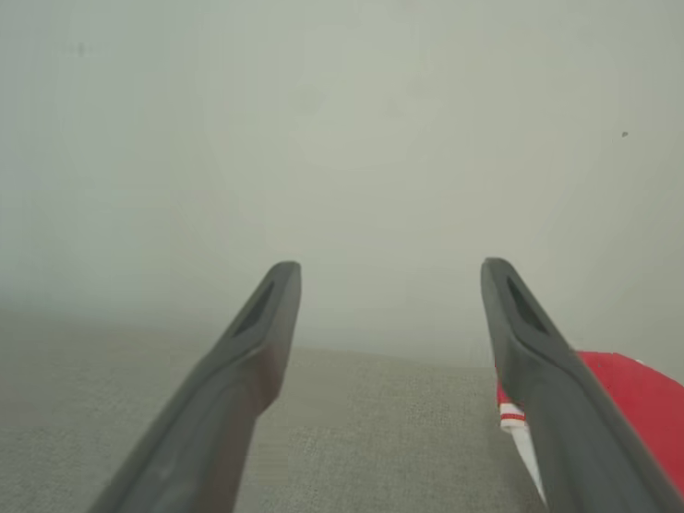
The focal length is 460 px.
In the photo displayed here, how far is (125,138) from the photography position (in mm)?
550

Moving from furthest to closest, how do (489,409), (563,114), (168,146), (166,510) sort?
(168,146)
(563,114)
(489,409)
(166,510)

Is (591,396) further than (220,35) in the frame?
No

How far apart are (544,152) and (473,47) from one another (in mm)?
129

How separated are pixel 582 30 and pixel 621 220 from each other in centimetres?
20.0

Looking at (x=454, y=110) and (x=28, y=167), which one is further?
(x=28, y=167)

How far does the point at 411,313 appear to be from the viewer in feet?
1.81

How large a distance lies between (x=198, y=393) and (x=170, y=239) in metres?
0.54

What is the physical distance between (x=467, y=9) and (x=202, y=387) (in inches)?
18.16

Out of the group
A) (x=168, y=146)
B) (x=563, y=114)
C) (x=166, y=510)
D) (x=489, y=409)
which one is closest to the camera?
(x=166, y=510)

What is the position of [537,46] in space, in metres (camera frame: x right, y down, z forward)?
(0.192, -0.207, 0.425)

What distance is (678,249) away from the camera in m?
0.46

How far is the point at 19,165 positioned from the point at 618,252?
2.315ft

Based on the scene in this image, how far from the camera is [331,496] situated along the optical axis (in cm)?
27.3

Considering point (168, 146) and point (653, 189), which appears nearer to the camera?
point (653, 189)

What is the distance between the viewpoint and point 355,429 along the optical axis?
0.33 meters

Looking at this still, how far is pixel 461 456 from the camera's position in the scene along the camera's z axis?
11.96 inches

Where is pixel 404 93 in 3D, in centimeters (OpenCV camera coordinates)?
(6.6, -16.9, 46.8)

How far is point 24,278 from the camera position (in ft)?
2.11

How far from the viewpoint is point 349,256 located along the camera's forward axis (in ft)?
1.78

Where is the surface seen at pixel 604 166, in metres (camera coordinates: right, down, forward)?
(0.276, -0.096, 0.447)

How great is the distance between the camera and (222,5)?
0.48m

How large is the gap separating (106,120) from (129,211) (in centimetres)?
10.5
